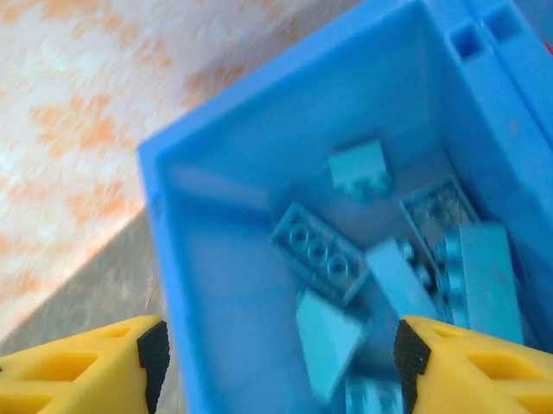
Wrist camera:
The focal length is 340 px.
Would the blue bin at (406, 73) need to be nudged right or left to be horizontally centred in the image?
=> left
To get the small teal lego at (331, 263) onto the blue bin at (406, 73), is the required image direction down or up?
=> up
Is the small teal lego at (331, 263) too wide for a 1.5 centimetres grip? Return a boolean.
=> true
